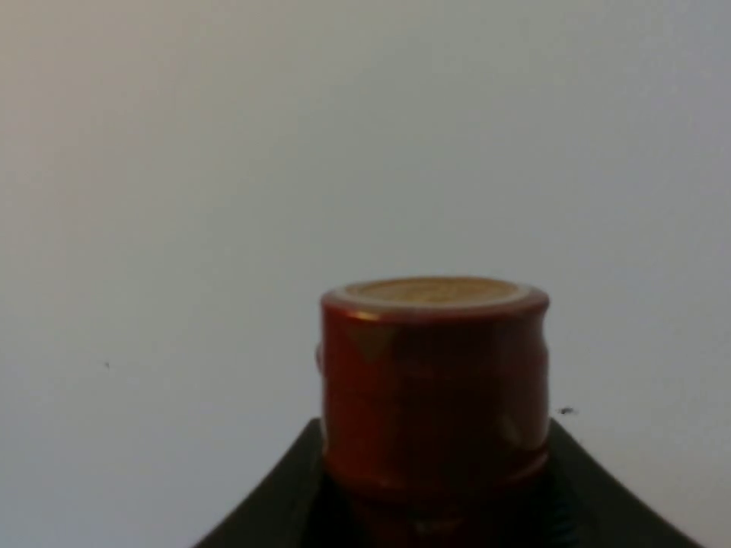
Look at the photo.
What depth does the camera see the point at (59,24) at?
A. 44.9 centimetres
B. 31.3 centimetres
B
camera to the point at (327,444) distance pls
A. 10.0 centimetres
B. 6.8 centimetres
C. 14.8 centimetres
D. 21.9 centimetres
A
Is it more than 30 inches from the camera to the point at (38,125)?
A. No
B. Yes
A
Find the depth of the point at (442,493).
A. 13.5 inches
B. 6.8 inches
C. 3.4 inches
C
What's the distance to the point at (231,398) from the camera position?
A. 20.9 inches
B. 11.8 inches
B
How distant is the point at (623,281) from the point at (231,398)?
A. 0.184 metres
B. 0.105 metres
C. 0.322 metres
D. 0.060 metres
A
